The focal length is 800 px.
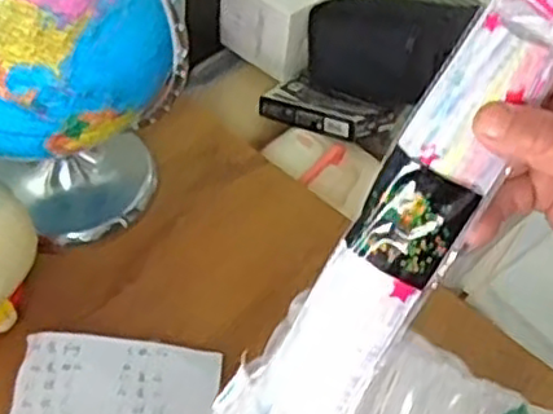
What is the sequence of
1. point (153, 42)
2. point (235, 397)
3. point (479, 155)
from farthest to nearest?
point (153, 42)
point (235, 397)
point (479, 155)

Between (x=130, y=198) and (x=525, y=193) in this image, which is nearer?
(x=525, y=193)

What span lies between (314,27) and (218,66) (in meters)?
0.14

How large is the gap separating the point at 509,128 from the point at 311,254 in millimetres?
405

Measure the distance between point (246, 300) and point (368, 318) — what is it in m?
0.34

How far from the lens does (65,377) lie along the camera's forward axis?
1.965ft

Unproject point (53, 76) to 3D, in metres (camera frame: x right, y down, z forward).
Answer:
(-0.136, -0.080, 0.504)

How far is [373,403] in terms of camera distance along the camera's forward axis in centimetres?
37.4

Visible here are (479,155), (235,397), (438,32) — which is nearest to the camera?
(479,155)

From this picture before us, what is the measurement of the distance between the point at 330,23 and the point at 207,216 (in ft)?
1.04

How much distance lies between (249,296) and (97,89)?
236 millimetres

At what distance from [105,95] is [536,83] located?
309mm

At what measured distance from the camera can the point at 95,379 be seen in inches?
23.52

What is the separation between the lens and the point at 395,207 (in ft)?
1.10

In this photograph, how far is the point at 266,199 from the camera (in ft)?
2.44

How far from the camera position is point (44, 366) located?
60.4 centimetres

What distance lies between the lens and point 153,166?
30.43 inches

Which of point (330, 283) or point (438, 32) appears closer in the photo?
point (330, 283)

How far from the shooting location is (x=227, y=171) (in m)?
0.77

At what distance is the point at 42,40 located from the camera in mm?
491

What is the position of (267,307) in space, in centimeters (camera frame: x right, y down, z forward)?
(-0.7, 8.5, 67.7)

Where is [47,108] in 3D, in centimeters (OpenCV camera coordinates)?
(-14.4, -6.2, 51.9)

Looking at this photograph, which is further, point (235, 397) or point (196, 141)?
point (196, 141)
